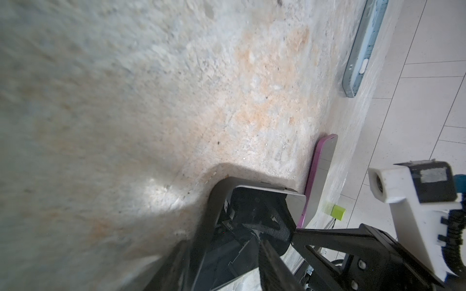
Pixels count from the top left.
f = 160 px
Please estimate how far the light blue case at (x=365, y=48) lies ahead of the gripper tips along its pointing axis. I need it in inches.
8.7

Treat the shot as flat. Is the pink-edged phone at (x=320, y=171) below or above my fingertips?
Above.

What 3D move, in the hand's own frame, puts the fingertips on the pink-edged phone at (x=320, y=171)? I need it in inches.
right 5.8; down 1.7; forward 5.8

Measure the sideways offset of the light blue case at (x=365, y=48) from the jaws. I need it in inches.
right 8.5

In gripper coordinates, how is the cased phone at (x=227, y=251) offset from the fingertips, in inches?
right 0.1; down 0.6; forward 0.4

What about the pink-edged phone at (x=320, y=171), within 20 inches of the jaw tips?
Yes.

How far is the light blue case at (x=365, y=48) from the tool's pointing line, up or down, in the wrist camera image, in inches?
up 4.4

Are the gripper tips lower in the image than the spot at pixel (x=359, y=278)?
No.

